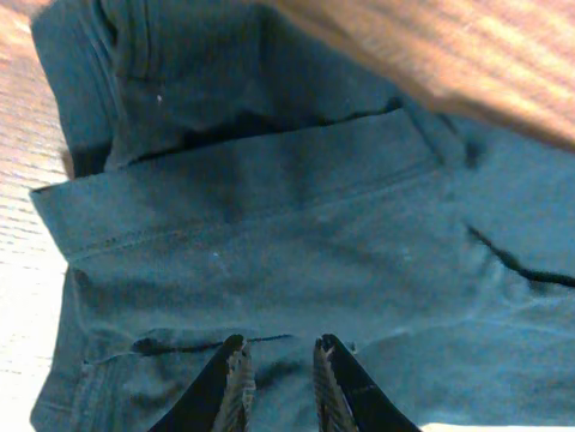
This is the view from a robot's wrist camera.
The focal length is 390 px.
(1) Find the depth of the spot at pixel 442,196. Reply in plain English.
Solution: Its depth is about 16.1 centimetres.
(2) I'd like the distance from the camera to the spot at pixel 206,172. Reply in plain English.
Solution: That's 13.7 centimetres.
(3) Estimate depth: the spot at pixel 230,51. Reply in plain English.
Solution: The depth is 12.9 centimetres.
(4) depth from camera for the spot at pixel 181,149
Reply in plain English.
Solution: Somewhere near 13.5 centimetres.
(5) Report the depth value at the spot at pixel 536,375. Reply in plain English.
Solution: 20.3 centimetres.
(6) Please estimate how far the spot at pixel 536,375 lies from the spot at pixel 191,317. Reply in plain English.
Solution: The distance is about 18.2 centimetres.
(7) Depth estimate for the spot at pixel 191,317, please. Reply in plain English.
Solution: That's 14.4 centimetres.
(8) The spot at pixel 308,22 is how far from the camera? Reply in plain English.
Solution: I'd estimate 13.7 centimetres.
